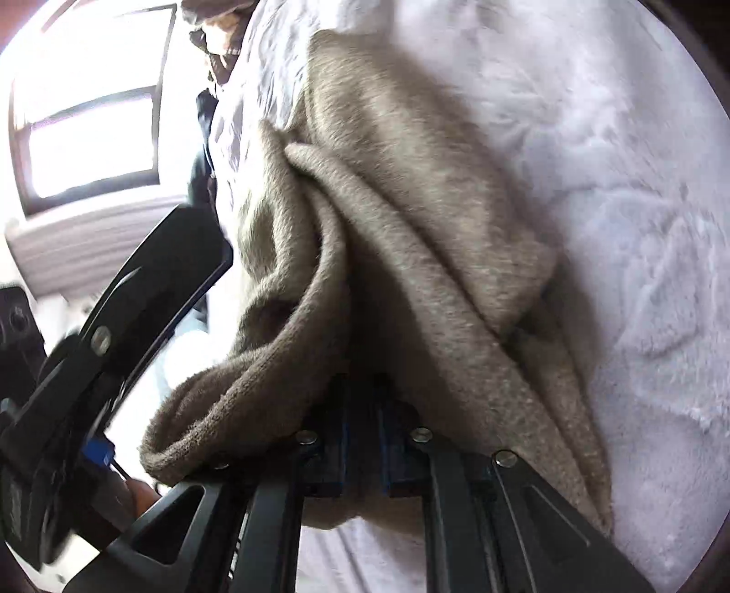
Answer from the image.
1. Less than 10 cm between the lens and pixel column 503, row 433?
yes
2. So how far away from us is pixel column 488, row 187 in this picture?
6.5 cm
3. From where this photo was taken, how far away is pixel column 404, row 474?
6.2 cm
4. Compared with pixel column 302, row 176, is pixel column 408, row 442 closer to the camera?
yes
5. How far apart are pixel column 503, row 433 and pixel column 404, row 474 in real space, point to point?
3.0 cm
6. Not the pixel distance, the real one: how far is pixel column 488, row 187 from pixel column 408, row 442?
7.4 cm
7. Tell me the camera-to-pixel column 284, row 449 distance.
7.1 cm
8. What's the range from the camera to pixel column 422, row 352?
8.4 cm
